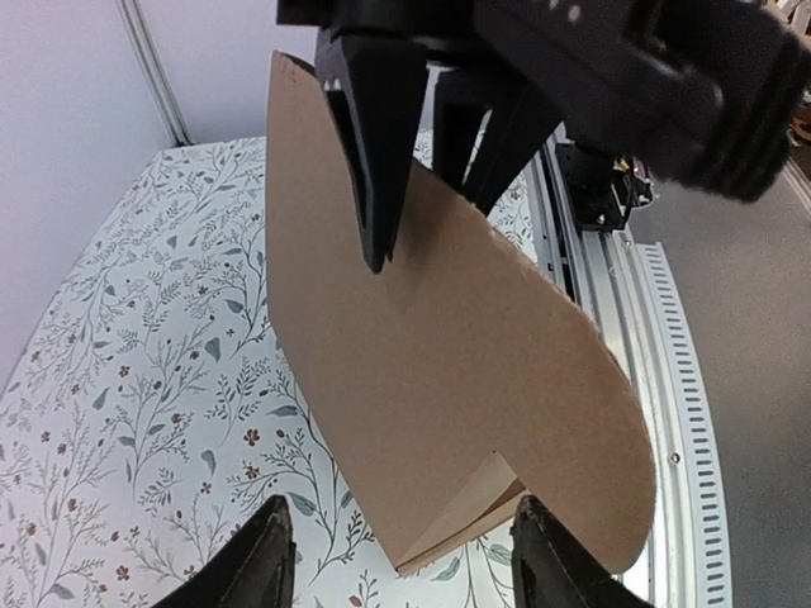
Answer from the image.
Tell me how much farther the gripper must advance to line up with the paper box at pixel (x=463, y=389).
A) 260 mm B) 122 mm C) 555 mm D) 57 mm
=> D)
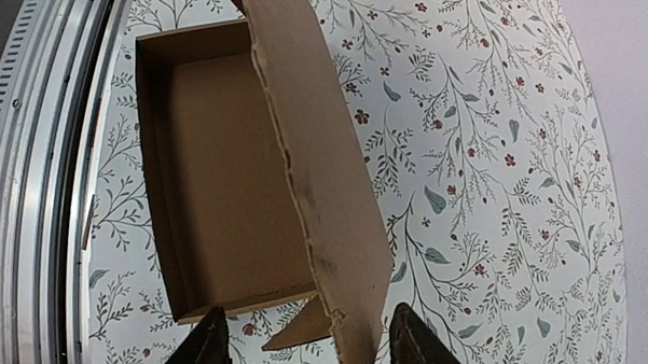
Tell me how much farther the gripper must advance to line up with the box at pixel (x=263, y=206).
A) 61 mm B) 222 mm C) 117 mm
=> B)
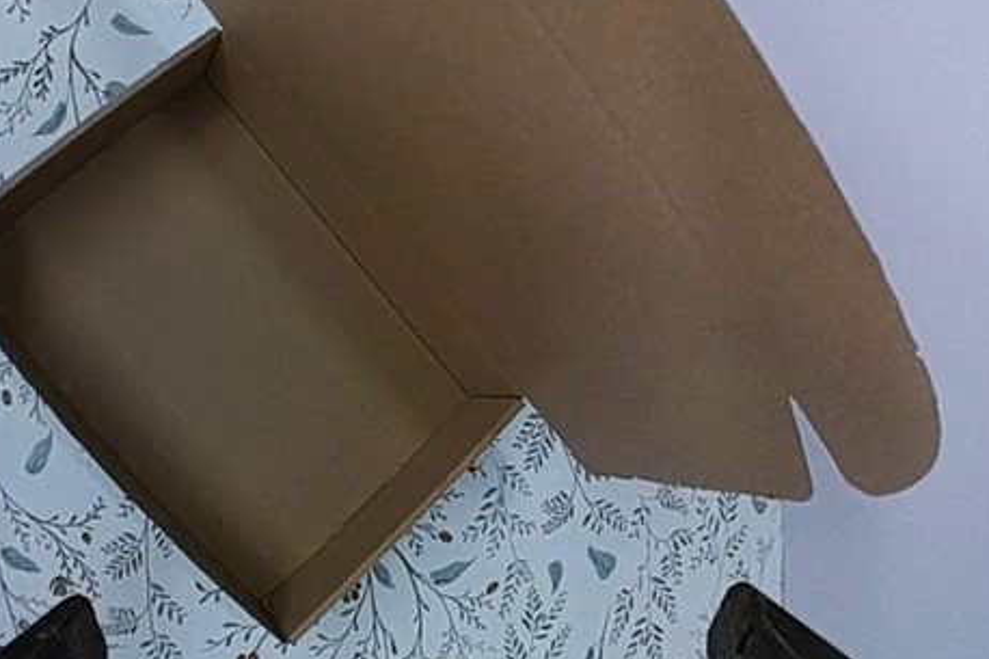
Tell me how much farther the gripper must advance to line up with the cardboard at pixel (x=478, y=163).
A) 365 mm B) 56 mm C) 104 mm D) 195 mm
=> D)
